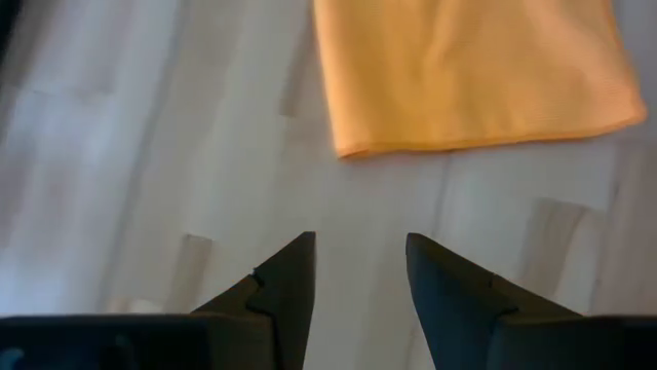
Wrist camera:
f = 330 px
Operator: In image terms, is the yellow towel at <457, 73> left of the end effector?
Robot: nope
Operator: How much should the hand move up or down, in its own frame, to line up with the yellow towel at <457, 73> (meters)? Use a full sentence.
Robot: The gripper's vertical error to the yellow towel at <457, 73>, expressed in its own frame, is 0.052 meters up.
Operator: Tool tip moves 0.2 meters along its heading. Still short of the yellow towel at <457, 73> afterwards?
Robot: nope
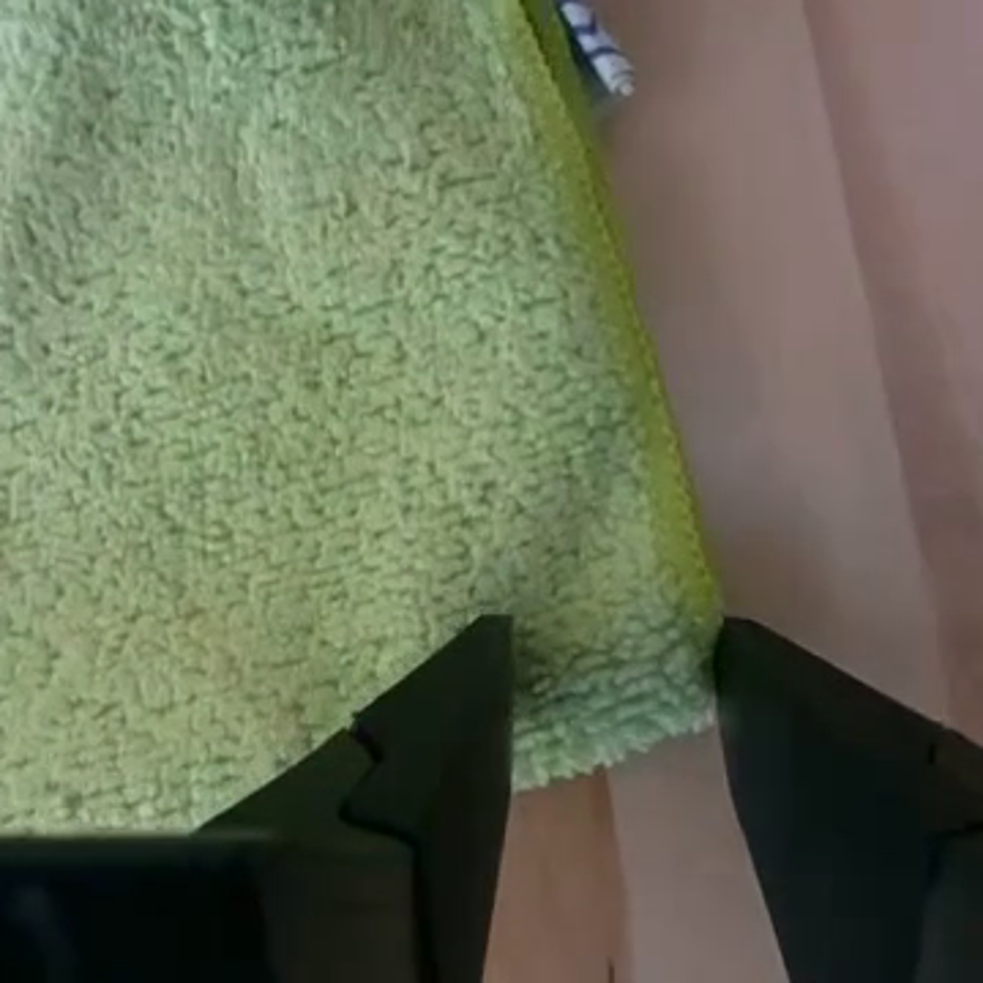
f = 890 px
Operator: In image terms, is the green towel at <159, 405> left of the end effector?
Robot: yep
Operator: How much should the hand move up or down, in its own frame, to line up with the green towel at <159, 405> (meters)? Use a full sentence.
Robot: The gripper's vertical error to the green towel at <159, 405>, expressed in its own frame, is 0.027 meters up.
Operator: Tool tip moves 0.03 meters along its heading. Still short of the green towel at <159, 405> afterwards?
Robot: nope
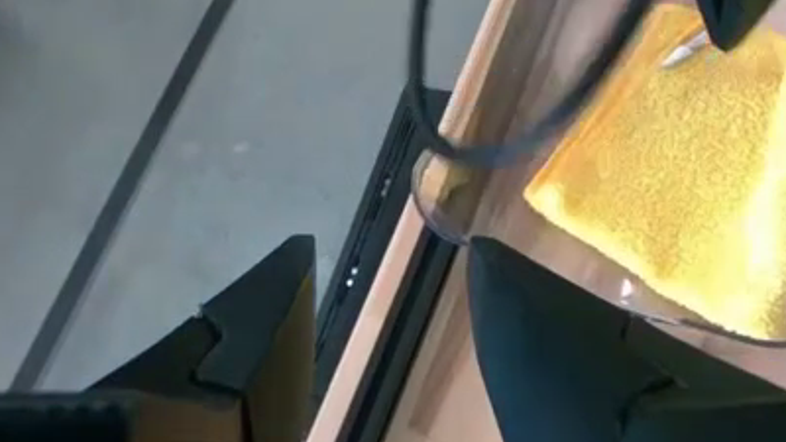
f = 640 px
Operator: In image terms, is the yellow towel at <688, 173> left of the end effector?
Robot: nope
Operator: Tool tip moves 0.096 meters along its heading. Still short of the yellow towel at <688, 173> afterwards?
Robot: yep
